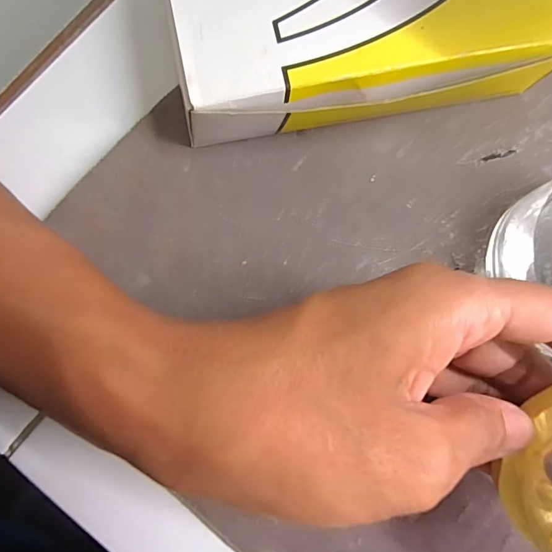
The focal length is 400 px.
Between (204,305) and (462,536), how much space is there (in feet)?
0.444

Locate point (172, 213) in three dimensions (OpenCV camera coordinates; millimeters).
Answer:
(-44, -26, 163)

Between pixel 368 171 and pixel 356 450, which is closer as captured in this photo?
pixel 356 450

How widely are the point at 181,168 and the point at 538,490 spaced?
0.533 feet

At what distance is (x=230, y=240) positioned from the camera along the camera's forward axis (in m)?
0.167

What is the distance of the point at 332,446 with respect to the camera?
0.297ft

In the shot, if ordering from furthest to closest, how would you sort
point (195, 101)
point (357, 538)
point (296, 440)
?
point (357, 538) → point (195, 101) → point (296, 440)

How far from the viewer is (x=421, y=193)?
18.4 centimetres

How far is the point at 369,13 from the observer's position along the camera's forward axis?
155 millimetres

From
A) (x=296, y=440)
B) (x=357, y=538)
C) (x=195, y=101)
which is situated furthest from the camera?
(x=357, y=538)

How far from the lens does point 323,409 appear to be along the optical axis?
0.093m

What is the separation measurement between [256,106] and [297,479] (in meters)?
0.122

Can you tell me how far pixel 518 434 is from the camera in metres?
0.134

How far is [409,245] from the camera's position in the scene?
7.08 inches

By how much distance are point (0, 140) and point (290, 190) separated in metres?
0.127

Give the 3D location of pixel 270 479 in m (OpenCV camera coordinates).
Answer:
(-0.002, 0.044, 0.088)

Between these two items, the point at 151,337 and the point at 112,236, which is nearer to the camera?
the point at 151,337

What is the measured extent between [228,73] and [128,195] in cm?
6.1

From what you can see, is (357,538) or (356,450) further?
(357,538)

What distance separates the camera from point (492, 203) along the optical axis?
0.189 m

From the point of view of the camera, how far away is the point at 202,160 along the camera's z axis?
0.556 feet

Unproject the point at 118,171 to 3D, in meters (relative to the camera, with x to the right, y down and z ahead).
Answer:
(-0.066, -0.044, 0.160)
